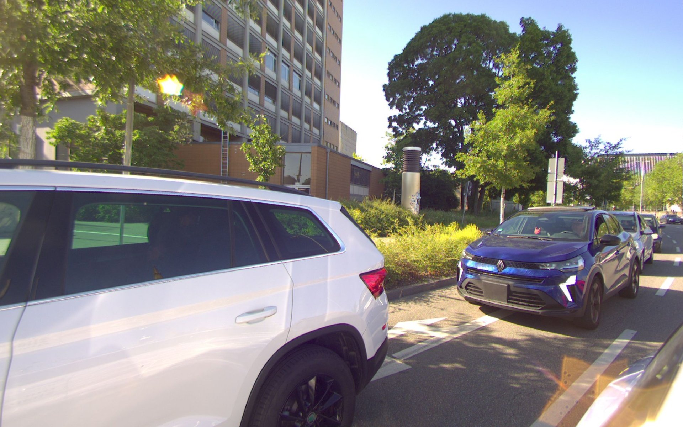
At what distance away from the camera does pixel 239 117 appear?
175 inches

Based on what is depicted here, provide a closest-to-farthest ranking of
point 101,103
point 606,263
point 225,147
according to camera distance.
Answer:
1. point 606,263
2. point 101,103
3. point 225,147

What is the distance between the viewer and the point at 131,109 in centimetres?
435

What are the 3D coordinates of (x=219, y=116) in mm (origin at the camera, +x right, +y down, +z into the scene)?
(-1532, -1170, 4611)

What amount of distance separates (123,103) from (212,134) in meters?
31.2

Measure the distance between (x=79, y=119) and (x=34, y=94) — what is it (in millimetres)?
24476

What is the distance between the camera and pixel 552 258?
4.42 meters

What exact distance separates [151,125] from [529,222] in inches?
876

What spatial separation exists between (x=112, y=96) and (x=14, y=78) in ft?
2.96

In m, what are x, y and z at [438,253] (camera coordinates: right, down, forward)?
(2.21, 0.93, 7.66)

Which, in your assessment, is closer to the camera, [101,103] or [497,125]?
[101,103]

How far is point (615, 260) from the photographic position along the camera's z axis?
205 inches

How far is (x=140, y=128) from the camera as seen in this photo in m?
21.6

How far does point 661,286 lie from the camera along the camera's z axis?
7177 mm

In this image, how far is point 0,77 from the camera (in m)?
3.50

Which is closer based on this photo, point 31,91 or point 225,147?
point 31,91

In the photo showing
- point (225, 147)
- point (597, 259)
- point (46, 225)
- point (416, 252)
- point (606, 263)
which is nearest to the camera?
point (46, 225)

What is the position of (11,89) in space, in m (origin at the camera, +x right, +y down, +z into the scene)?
(-3.34, -1.19, 3.63)

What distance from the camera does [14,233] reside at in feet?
4.24

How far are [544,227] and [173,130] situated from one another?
21.2 metres

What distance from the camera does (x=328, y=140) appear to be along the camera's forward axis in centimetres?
5722

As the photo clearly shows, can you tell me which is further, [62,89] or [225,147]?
[225,147]

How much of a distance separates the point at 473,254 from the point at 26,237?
203 inches
